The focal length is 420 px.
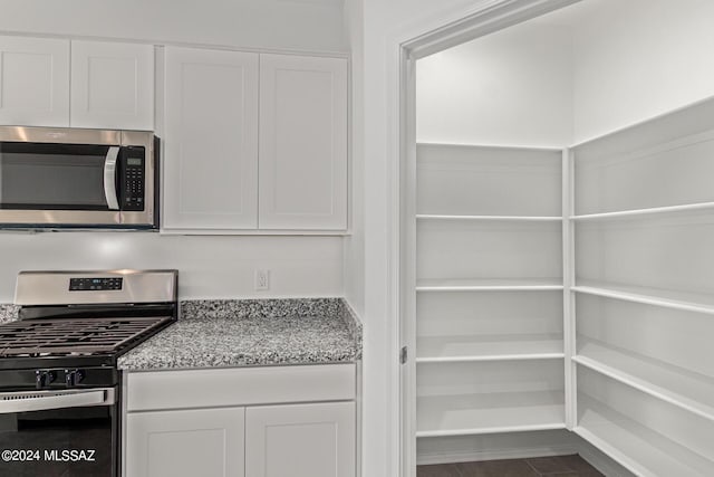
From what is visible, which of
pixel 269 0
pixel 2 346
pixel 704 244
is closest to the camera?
pixel 2 346

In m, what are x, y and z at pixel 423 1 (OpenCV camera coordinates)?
(0.23, -0.83, 1.49)

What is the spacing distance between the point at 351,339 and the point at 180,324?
3.05 ft

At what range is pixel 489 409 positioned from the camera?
2.57m

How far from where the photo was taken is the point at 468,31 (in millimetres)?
1452

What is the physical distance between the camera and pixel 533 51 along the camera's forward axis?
2.70 metres

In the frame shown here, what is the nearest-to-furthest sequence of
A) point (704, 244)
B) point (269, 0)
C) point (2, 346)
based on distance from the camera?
point (2, 346) → point (704, 244) → point (269, 0)

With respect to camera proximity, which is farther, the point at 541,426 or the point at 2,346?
the point at 541,426

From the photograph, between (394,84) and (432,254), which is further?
(432,254)

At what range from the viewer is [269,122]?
1.99 meters

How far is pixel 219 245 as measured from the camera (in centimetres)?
229

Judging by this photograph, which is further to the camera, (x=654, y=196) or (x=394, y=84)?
(x=654, y=196)

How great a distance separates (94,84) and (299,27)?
1.10 meters

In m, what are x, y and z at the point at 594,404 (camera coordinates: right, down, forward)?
(1.40, 0.98, 2.50)

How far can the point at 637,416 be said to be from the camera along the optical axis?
7.24ft

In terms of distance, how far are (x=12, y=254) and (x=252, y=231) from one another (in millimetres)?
1260

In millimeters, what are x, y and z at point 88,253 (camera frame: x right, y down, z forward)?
(-1379, 75, 2178)

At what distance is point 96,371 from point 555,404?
2486 millimetres

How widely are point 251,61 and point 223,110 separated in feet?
0.85

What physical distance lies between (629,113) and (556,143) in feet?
1.50

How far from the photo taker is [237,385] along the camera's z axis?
1589 mm

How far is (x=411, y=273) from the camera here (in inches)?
64.3

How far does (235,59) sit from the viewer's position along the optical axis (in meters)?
1.96
